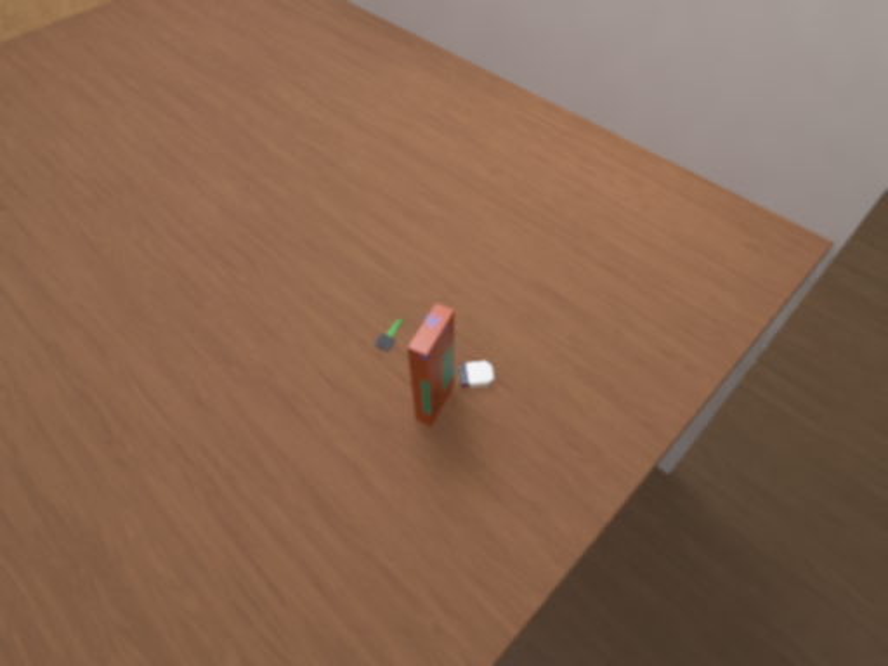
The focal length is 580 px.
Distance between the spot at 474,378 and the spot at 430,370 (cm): 12 cm
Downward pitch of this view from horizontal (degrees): 54 deg
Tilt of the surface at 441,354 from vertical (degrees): 0 deg
